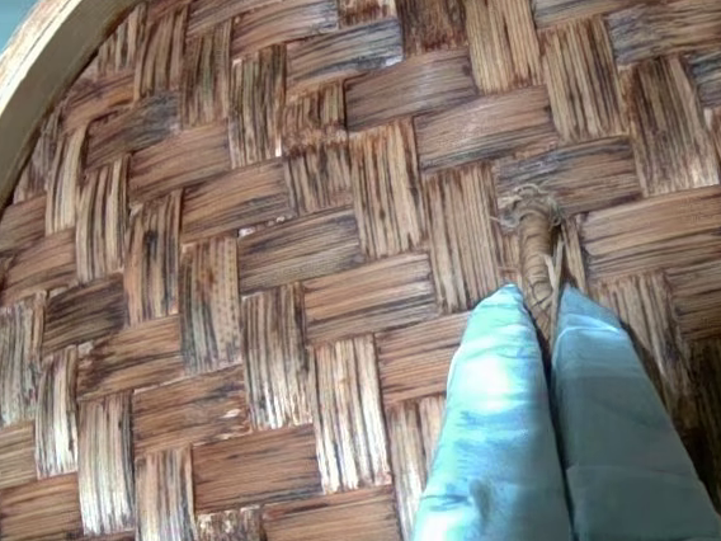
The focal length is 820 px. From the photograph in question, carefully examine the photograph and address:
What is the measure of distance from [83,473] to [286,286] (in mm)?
58

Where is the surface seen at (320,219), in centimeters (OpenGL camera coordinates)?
(-0.8, 1.1, -18.0)

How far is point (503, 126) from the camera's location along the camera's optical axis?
0.173m

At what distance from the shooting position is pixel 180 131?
0.640ft

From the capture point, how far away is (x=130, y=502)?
175 millimetres

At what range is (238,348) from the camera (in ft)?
0.581

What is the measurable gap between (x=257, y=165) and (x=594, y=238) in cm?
7.7

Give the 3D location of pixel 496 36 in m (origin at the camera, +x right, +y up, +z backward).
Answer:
(0.030, 0.051, -0.181)

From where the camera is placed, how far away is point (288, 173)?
18.6 centimetres

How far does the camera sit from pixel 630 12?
0.564 ft

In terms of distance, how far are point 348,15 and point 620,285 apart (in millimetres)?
90

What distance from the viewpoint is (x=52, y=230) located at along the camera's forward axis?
0.643 feet

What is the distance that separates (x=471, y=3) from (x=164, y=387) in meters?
0.108

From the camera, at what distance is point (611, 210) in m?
0.160

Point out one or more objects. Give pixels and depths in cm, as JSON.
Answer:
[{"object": "small loop handle", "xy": [535, 241], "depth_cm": 16.3}]
